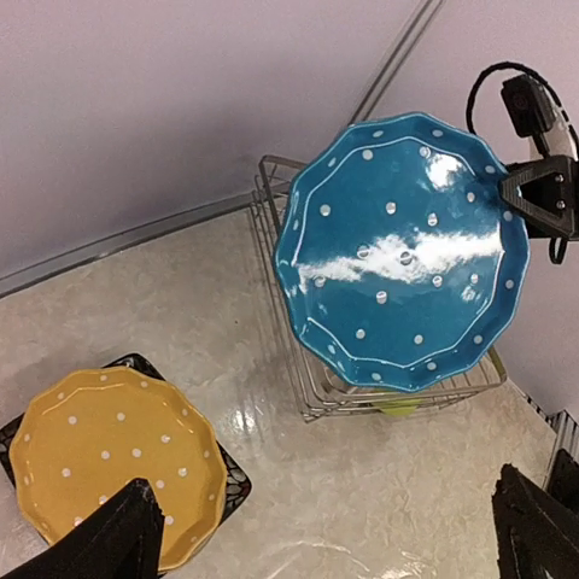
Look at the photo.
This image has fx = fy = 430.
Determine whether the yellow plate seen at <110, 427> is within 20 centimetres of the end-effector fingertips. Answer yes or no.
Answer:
no
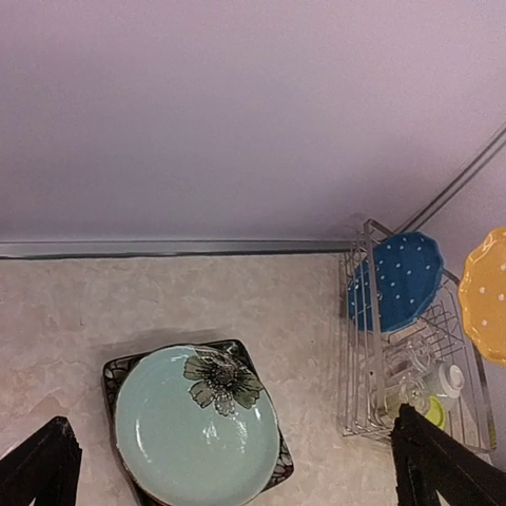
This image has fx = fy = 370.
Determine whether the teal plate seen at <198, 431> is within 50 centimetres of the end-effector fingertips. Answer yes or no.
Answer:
yes
